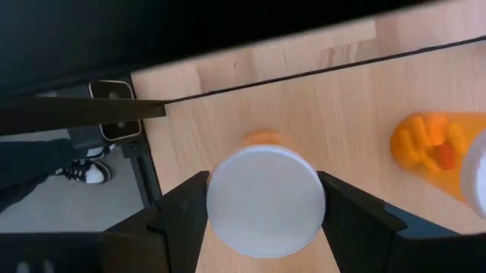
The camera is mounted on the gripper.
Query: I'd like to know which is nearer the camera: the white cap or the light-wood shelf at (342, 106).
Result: The white cap
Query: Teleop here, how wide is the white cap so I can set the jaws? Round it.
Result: ~4 centimeters
